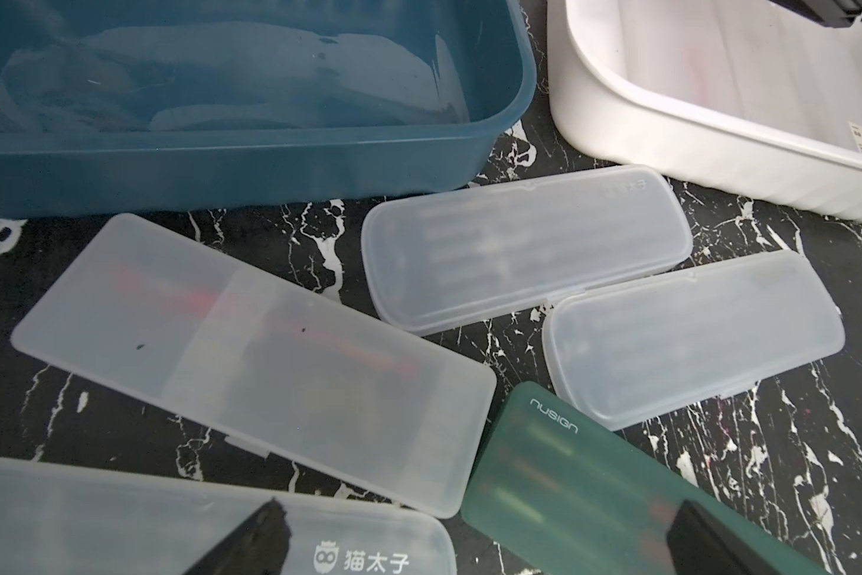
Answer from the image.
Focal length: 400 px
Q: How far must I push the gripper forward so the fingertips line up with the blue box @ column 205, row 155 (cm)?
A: 10.8 centimetres
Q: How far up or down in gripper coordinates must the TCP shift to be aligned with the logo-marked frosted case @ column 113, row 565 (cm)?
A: 7.2 centimetres down
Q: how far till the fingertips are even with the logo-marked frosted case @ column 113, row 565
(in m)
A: 0.033 metres
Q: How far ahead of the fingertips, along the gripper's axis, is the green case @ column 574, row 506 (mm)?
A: 64 millimetres
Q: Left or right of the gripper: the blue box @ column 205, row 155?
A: left
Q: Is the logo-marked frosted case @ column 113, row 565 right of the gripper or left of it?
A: left
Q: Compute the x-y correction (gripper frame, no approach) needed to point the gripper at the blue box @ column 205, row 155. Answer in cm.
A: 11.5 centimetres to the left / 6.3 centimetres up
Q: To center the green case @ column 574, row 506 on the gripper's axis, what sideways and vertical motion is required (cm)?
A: 4.3 centimetres to the right / 8.0 centimetres down
